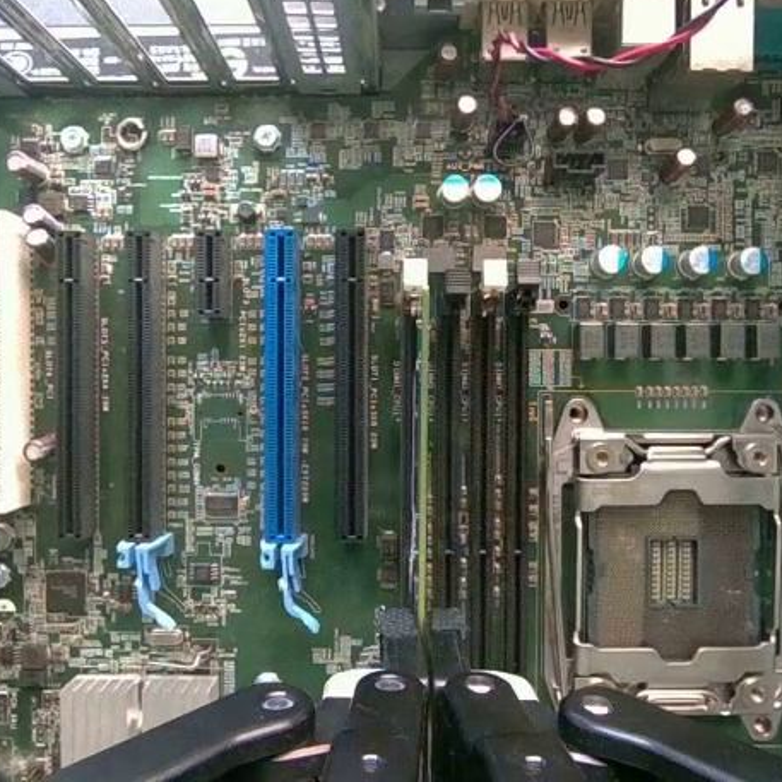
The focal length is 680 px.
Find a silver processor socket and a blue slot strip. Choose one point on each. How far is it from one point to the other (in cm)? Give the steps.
Silver processor socket: at (680, 551), depth ≈ 20.1 cm
Blue slot strip: at (283, 389), depth ≈ 19.7 cm
Gap across the image ≈ 12.8 cm
Depth gap = 20.1 - 19.7 = 0.4 cm
Distance = √(gap across the image² + depth gap²) = √(12.8² + 0.4²) = 12.8 cm
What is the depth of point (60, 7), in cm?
15.9
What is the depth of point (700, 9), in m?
0.172
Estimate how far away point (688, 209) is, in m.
0.202
